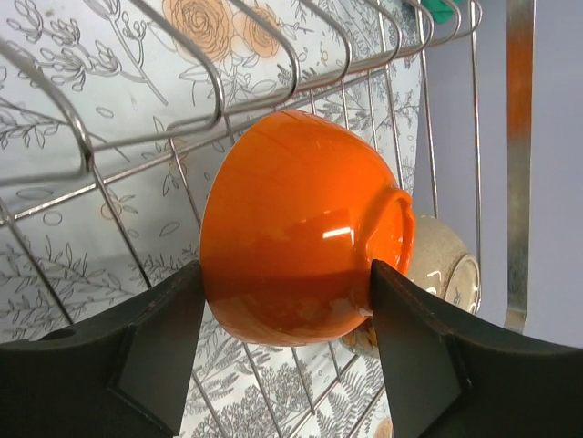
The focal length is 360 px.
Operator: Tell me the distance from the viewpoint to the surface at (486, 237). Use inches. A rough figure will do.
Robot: approx. 14 in
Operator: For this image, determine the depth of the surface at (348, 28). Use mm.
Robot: approx. 259 mm
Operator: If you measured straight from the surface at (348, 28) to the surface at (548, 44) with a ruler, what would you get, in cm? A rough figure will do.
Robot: approx. 19 cm
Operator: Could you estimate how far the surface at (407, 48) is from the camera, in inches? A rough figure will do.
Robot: approx. 12 in
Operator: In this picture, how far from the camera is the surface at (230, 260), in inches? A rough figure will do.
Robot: approx. 5 in
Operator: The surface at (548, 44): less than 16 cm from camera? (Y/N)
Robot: N
